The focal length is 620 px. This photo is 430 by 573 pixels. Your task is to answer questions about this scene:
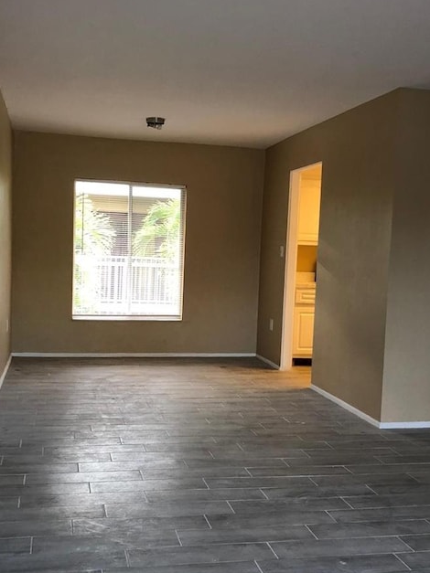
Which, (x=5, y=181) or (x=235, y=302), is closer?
(x=5, y=181)

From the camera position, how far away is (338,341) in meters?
5.07

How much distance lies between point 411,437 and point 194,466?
1.66m

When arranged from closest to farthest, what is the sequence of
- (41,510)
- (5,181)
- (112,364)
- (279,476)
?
(41,510) → (279,476) → (5,181) → (112,364)

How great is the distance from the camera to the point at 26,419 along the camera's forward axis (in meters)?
4.20

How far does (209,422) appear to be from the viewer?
172 inches

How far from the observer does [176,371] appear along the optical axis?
6.20 meters

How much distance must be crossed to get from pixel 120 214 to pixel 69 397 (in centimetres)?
256

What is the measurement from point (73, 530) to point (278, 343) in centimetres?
423

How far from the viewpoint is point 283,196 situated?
6.57 meters

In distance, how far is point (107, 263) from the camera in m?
6.82

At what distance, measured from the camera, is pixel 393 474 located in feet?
11.4

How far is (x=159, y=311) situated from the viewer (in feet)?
23.1

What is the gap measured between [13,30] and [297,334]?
4347mm

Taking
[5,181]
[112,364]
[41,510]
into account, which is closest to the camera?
[41,510]

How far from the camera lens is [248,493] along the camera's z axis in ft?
10.2

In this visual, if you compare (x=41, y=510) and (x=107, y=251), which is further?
(x=107, y=251)

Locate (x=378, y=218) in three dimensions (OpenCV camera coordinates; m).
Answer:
(1.18, -0.49, 4.55)

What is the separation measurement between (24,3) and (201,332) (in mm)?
4593

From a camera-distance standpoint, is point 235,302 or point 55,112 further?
point 235,302

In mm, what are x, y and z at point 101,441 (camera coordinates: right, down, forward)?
(-709, 969, 3789)

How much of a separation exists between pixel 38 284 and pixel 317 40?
4.22 m

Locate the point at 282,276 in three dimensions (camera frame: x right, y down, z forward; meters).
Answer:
(0.71, -0.10, 6.56)
